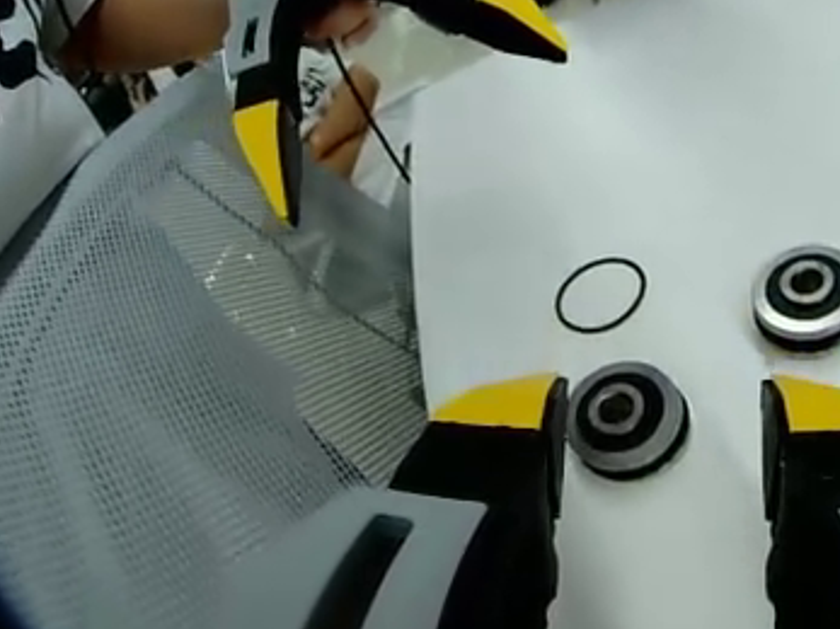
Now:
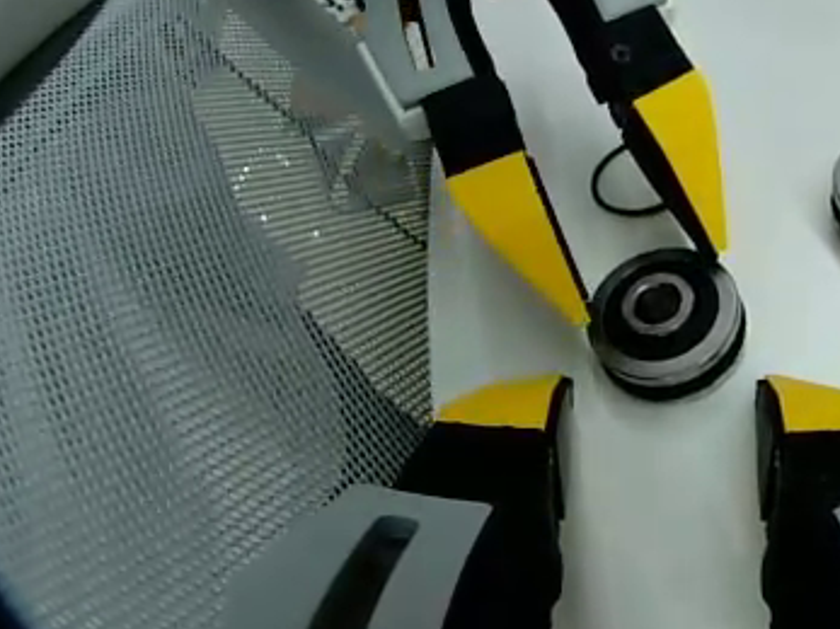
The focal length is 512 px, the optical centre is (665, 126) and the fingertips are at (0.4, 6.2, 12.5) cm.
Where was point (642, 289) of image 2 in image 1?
[603, 398]
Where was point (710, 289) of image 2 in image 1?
[656, 393]
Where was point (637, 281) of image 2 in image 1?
[599, 392]
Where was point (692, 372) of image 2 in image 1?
[649, 457]
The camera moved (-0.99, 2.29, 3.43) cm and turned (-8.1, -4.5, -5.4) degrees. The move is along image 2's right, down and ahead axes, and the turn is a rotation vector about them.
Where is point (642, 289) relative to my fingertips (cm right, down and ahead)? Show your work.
In image 1: (603, 398)
Lens distortion: too large to triangulate
Depth ~ 13.5 cm
Right of the camera ~ -0.6 cm
Down from the camera ~ 4.5 cm
From the fingertips = (right, down, depth) - fingertips = (-0.6, 4.5, 13.5) - (0.4, 6.2, 12.5) = (-1.0, -1.7, 1.0) cm
Is that point where the fingertips would close? maybe
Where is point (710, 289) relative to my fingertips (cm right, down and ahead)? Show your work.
In image 1: (656, 393)
Lens distortion: too large to triangulate
Depth ~ 13.1 cm
Right of the camera = (x - centre x) * depth / focal length = (710 - 665) * 13.1 / 512 = 1.2 cm
Down from the camera = (y - centre y) * depth / focal length = (289 - 126) * 13.1 / 512 = 4.2 cm
From the fingertips = (right, down, depth) - fingertips = (1.2, 4.2, 13.1) - (0.4, 6.2, 12.5) = (0.8, -2.0, 0.6) cm
Is that point where the fingertips would close? no
